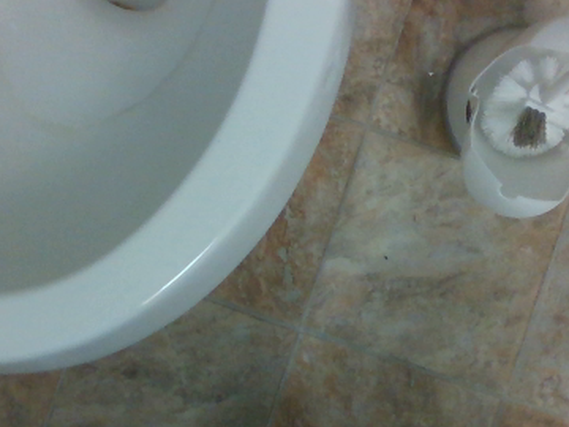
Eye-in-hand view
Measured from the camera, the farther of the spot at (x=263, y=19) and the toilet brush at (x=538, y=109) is the toilet brush at (x=538, y=109).
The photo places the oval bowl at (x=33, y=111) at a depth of 70 centimetres.
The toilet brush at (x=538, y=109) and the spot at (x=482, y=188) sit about 9 centimetres from each other.
